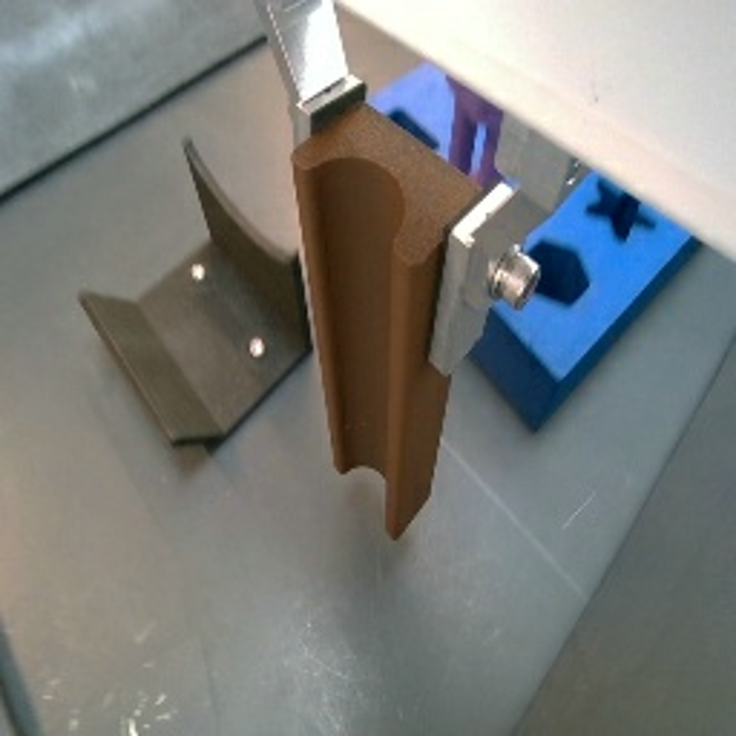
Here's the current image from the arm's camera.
Question: From where the camera is, is pixel x=438, y=343 the more distant one compared to pixel x=191, y=27?
Answer: no

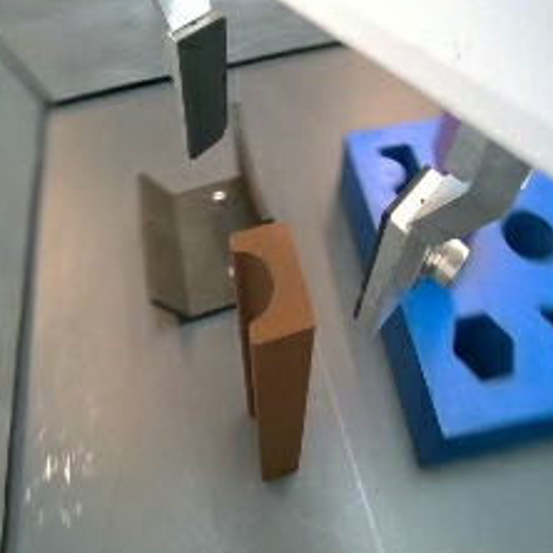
Question: From where the camera is, is pixel x=168, y=153 the more distant one compared to pixel x=437, y=340?
Answer: yes

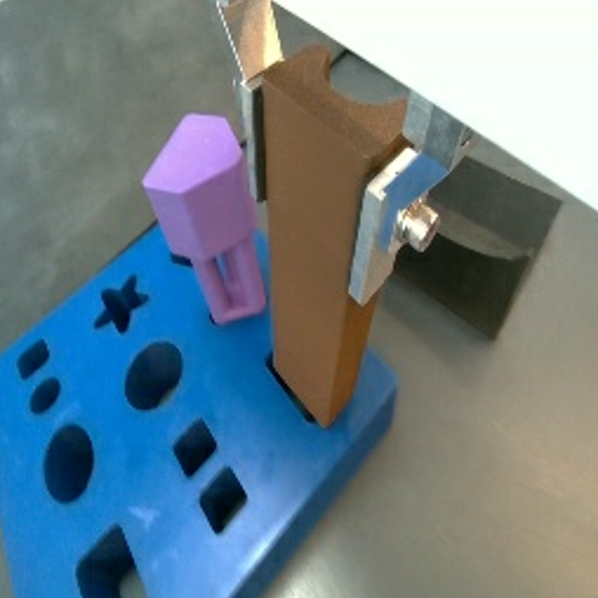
Question: From where the camera is, is pixel x=373, y=366 the more distant one compared to pixel x=17, y=50?
Answer: no

